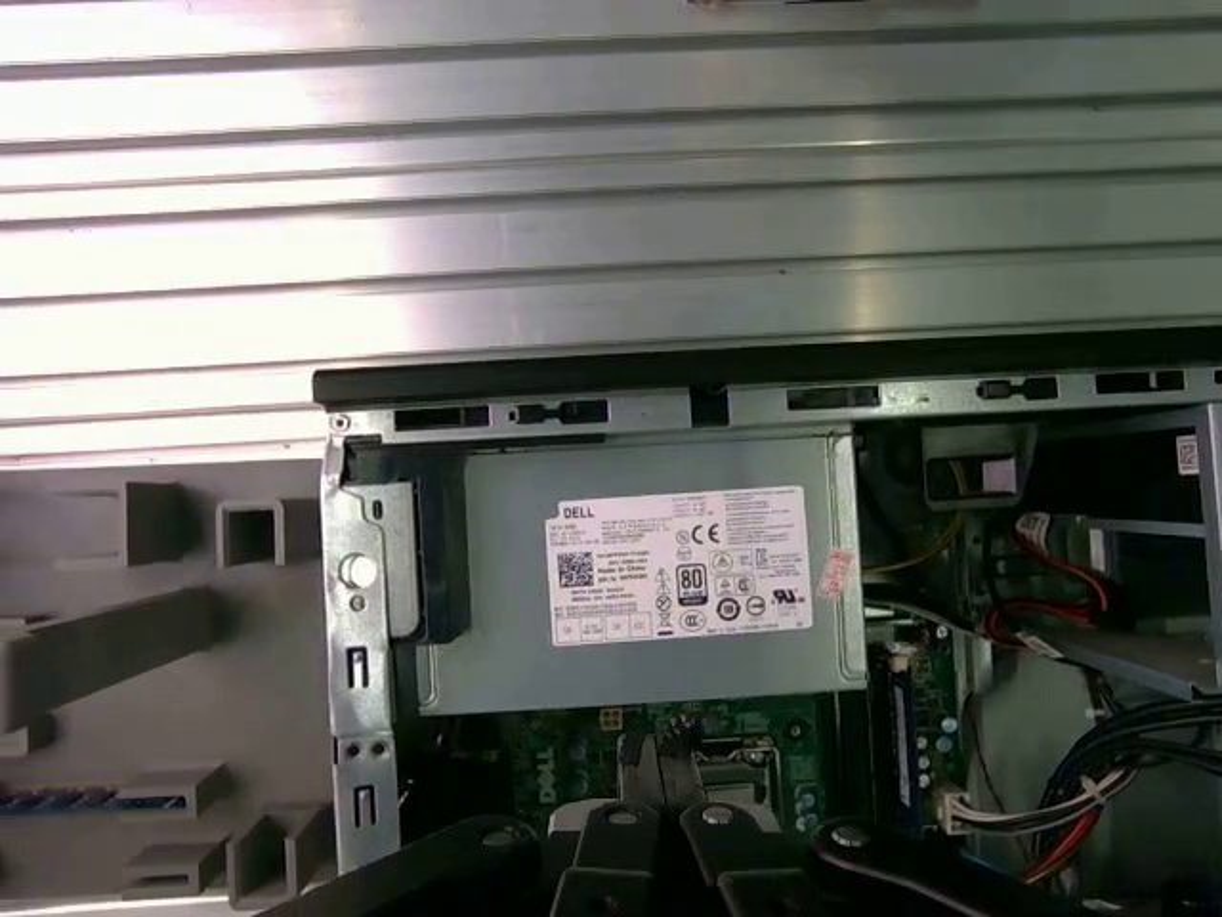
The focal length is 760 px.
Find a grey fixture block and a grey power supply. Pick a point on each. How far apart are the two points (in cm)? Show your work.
Grey fixture block: pixel (115, 648), depth ≈ 29.6 cm
Grey power supply: pixel (642, 572), depth ≈ 22.4 cm
Offset in the image plane ≈ 20.9 cm
Depth offset = 29.6 - 22.4 = 7.2 cm
Total distance = √(offset in the image plane² + depth offset²) = √(20.9² + 7.2²) = 22.1 cm
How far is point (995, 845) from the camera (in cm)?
34.2
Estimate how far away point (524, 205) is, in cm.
38.5
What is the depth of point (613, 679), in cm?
22.3
